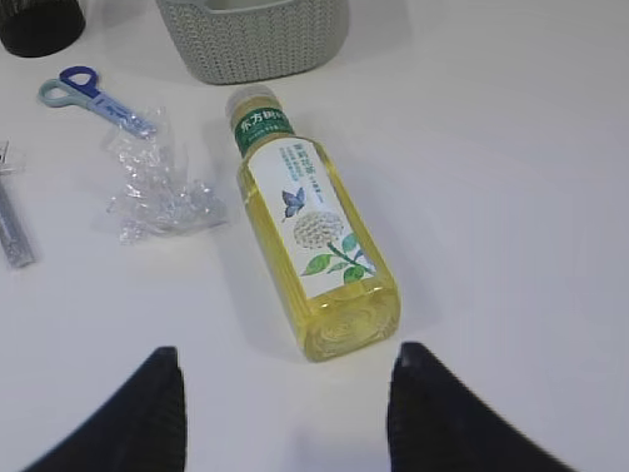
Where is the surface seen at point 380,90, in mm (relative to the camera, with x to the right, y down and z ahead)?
(54, -118, 503)

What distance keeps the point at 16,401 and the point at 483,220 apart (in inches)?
12.37

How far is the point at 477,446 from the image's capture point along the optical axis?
8.3 centimetres

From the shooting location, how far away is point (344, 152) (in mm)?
464

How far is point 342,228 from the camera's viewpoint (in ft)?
1.12

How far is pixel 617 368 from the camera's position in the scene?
351 mm

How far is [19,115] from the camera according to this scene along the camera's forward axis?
513mm

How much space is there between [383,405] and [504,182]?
186mm

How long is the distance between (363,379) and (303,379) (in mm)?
35

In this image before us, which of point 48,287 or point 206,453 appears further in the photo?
point 48,287

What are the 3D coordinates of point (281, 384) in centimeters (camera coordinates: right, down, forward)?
(-1.9, 8.6, 35.6)

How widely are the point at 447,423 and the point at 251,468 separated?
0.870 feet

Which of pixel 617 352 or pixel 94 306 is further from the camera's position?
pixel 94 306

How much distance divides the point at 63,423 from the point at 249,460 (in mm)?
111

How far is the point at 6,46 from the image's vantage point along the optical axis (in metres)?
0.56

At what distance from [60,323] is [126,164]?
0.14 meters

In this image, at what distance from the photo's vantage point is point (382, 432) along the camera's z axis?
337 millimetres

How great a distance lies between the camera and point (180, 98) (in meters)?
0.51

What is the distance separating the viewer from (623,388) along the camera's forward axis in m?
0.34

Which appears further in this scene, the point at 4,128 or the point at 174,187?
the point at 4,128

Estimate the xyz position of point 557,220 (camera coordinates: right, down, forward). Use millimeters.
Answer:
(160, -10, 414)

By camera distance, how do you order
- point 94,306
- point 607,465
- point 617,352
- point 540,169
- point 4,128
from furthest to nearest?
point 4,128 → point 540,169 → point 94,306 → point 617,352 → point 607,465

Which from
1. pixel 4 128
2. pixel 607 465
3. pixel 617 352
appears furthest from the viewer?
pixel 4 128
